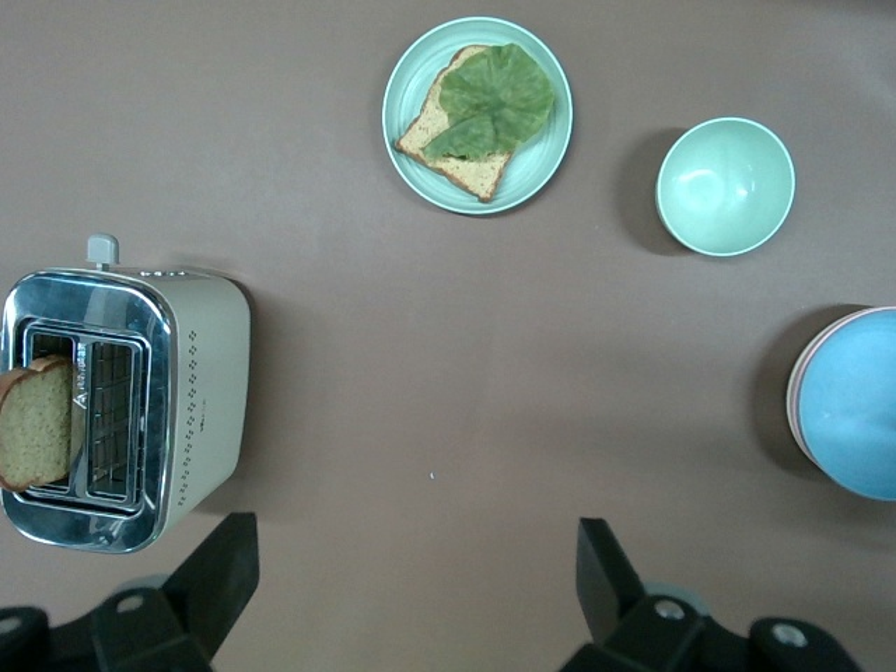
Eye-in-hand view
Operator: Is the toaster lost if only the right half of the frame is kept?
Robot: yes
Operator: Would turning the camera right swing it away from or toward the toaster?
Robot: away from
